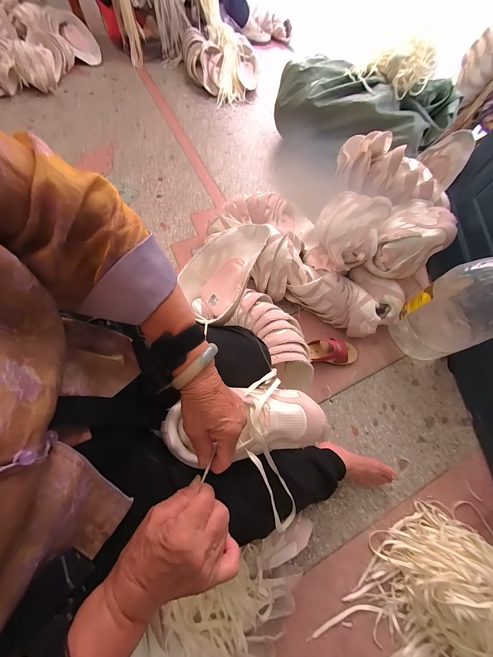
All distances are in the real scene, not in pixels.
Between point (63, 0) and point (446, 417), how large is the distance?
3158mm

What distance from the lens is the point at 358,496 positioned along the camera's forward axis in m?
0.653

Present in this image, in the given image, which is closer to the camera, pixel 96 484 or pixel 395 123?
pixel 96 484

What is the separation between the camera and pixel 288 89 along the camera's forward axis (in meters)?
1.037

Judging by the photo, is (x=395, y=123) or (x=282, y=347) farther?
(x=395, y=123)

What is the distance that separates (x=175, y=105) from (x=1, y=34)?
0.825 meters

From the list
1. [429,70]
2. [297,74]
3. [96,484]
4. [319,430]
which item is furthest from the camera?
[297,74]

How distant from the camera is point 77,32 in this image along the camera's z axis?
126.7 cm

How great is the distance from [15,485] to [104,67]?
2074 mm

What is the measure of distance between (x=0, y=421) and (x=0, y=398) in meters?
0.015

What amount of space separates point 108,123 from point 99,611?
5.792ft

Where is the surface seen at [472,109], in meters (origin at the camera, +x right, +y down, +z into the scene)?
(1.052, -1.016, 1.099)

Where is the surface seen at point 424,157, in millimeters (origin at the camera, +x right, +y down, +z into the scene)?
(675, -646, 894)

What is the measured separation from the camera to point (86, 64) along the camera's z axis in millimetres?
1334

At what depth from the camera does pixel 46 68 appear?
1.138m

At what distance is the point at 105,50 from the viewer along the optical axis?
1.449m

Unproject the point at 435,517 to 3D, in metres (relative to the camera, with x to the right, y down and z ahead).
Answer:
(0.502, 0.501, 0.627)

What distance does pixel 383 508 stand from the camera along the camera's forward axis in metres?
0.643

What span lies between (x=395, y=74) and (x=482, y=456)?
1.353 m

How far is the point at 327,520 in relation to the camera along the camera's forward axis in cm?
62.4

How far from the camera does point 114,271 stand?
0.221 metres

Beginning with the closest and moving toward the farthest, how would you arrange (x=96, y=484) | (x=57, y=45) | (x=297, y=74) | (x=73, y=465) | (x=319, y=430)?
1. (x=73, y=465)
2. (x=96, y=484)
3. (x=319, y=430)
4. (x=297, y=74)
5. (x=57, y=45)

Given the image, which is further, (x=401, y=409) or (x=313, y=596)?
(x=401, y=409)
